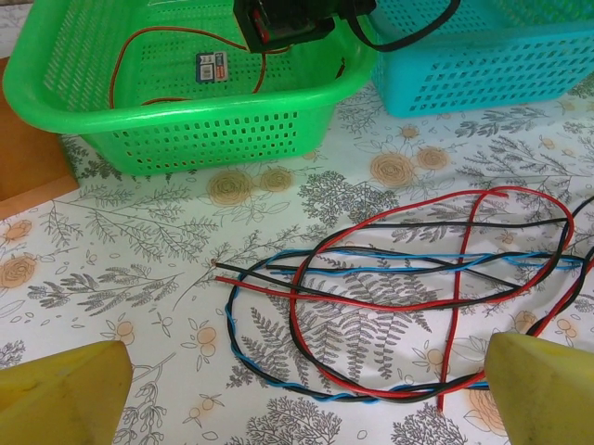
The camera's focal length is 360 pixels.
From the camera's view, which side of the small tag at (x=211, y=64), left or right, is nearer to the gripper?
right
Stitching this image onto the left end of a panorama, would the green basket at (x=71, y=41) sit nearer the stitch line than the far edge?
no
